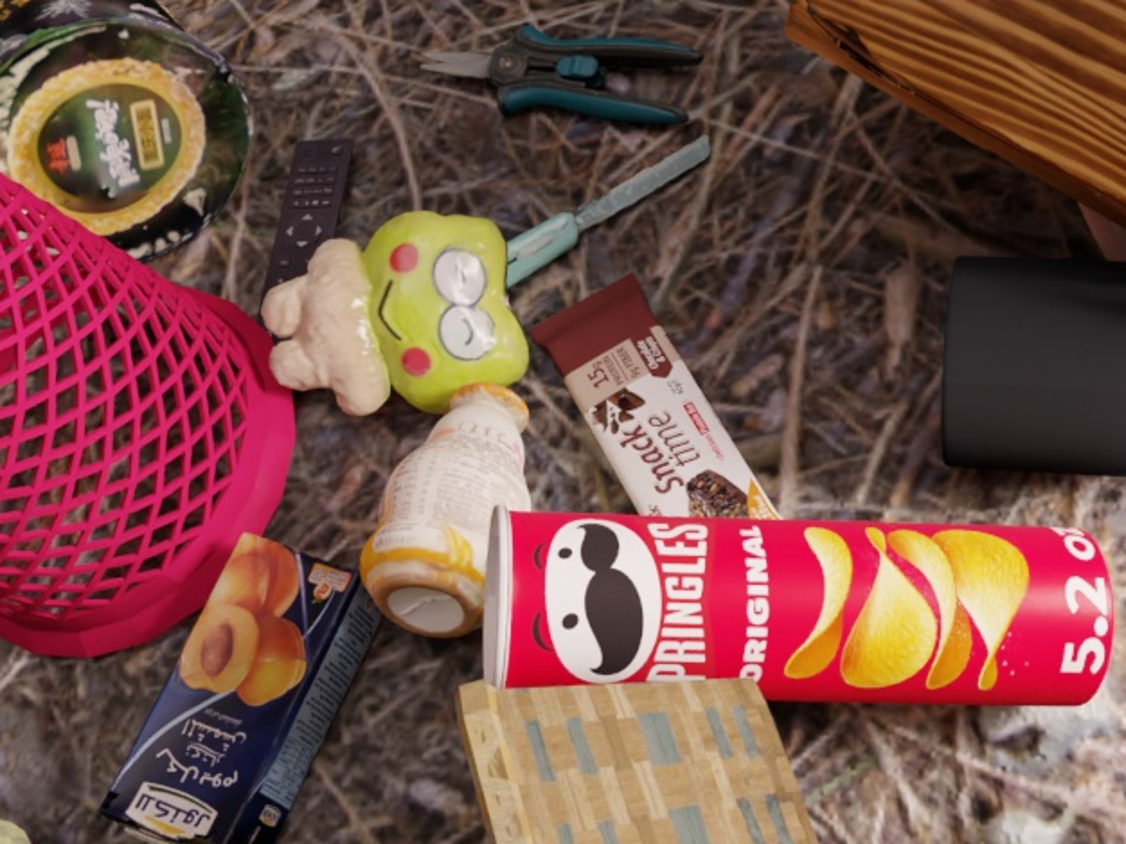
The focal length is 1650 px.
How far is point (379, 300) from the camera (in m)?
0.714
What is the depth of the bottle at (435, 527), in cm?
69.4
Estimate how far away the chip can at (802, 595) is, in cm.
60.1
